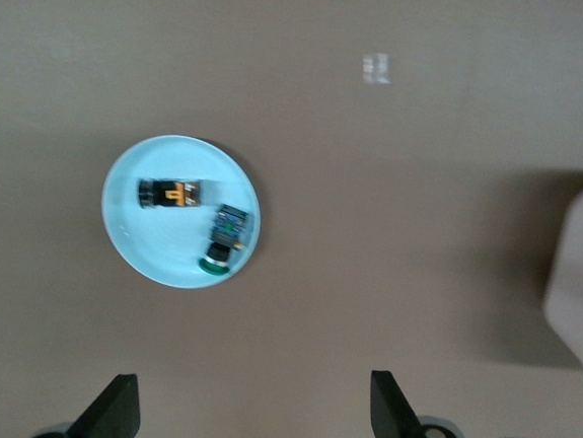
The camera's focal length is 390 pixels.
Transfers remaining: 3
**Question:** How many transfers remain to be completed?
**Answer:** 3 transfers

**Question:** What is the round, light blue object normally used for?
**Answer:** It is normally used for holding or serving food.

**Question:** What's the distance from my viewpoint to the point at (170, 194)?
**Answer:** roughly 0.427 m

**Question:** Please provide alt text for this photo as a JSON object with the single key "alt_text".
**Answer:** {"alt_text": "A light blue plate holding two small dark objects on a plain grey-brown surface, with black gripper tips at the bottom edge."}

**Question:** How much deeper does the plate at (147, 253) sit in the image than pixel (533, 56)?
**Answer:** roughly 0.074 m

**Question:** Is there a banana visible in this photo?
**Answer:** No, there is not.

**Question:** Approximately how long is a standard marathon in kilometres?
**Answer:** About 42 kilometres

